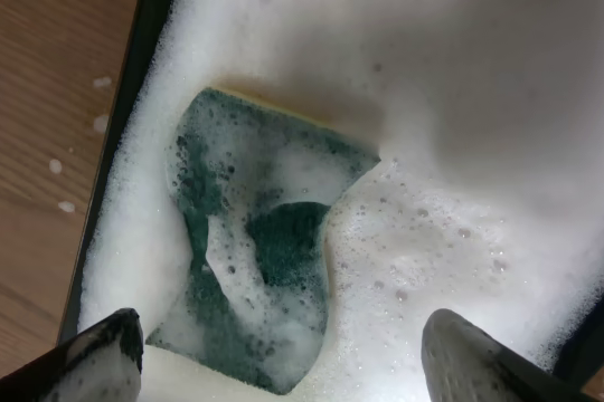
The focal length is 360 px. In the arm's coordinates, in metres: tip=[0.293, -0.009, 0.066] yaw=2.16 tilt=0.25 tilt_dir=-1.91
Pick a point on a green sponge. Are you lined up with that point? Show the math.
Green sponge: at (260, 257)
Going straight down, the gripper lands at: (300, 258)
Offset right in the image ≈ -0.014 m
Offset up in the image ≈ 0.000 m
Image right, in the arm's axes = (cos(yaw), sin(yaw)) = (cos(2.16), sin(2.16)) = (-0.556, 0.831)
Image up, in the arm's axes = (-sin(yaw), cos(yaw)) = (-0.831, -0.556)
Move = offset right × image right + offset up × image up = -0.014 × (-0.556, 0.831) + 0.000 × (-0.831, -0.556) = (0.008, -0.012) m
Goal = tip + move = (0.293, -0.009) + (0.008, -0.012) = (0.301, -0.021) m
Length of the move = √(0.008² + (-0.012)²) = 0.014 m
Lined up (within 0.02 m)? 0.014 < 0.02, so yes
